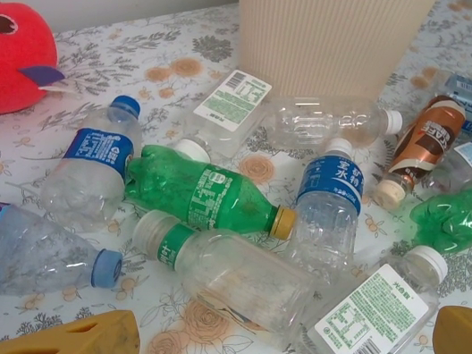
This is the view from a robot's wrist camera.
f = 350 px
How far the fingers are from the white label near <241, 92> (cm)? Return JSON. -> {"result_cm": 36.0}
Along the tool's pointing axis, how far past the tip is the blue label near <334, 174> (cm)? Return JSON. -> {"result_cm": 24.6}
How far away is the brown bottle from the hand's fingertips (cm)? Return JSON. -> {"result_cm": 37.1}
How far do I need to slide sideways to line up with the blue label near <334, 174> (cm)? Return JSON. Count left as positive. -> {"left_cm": -4.9}
